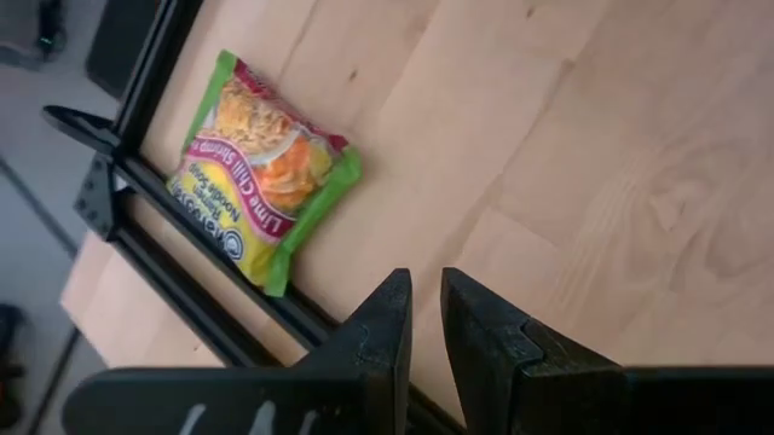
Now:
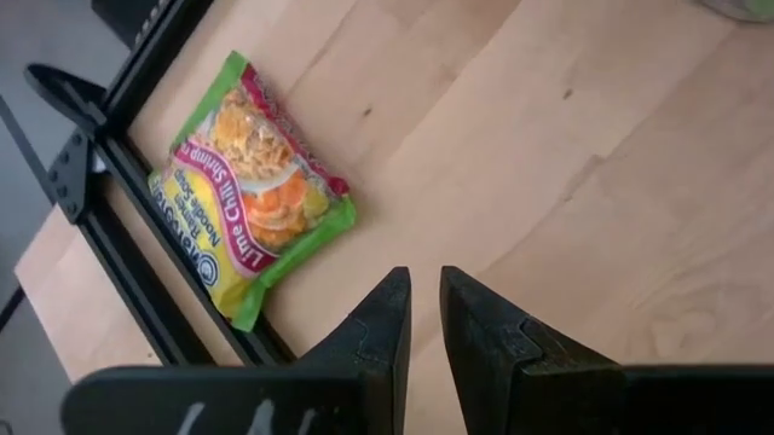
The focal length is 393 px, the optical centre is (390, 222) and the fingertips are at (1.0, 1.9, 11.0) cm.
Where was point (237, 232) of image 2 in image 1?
[254, 203]
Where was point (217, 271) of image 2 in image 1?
[242, 243]
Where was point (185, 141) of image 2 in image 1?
[194, 139]
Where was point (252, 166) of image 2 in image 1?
[257, 141]
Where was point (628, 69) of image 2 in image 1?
out of view
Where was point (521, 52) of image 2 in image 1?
out of view
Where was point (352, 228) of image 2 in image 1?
[359, 182]
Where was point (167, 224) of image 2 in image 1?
[190, 217]
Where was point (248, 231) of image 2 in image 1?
[264, 199]
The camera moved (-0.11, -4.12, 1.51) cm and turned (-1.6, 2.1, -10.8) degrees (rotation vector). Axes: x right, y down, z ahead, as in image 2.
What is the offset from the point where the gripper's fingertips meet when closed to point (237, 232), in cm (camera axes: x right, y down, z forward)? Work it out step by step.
Same point in image 1: (254, 203)
Lens distortion: small
Corrected for the turn = (254, 203) rotated by (1.6, -2.1, 10.8) degrees = (244, 165)
Shift in y = 165 - 232 = -67 px
Pixels from centre = 165 - 222 = -57 px
Depth = (focal length * move down - pixels from centre * move ahead) / shift = (393 * (-4.12) - (-57) * 1.51) / (-67) = (-1619.16 - (-86.07)) / (-67) = -1533.09 / (-67) = 22.9 cm
Right of the camera = (x - centre x) * depth / focal length = (237 - 390) * 22.9 / 393 = -8.9 cm
Down from the camera = (y - centre y) * depth / focal length = (232 - 222) * 22.9 / 393 = 0.6 cm
From the fingertips = (right, down, depth) - fingertips = (-8.9, 0.6, 22.9) - (1.0, 1.9, 11.0) = (-9.9, -1.3, 11.9) cm
Between the fingers? no
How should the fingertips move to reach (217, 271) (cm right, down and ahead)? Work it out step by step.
Same point in image 1: (242, 243)
Lens distortion: small
Corrected for the turn = (242, 243) rotated by (1.6, -2.1, 10.8) degrees = (225, 202)
Shift in y = 202 - 271 = -69 px
Pixels from centre = 202 - 222 = -20 px
Depth = (focal length * move down - pixels from centre * move ahead) / shift = (393 * (-4.12) - (-20) * 1.51) / (-69) = (-1619.16 - (-30.2)) / (-69) = -1588.96 / (-69) = 23.0 cm
Right of the camera = (x - centre x) * depth / focal length = (217 - 390) * 23.0 / 393 = -10.1 cm
Down from the camera = (y - centre y) * depth / focal length = (271 - 222) * 23.0 / 393 = 2.9 cm
From the fingertips = (right, down, depth) - fingertips = (-10.1, 2.9, 23.0) - (1.0, 1.9, 11.0) = (-11.1, 1.0, 12.0) cm
Between the fingers? no
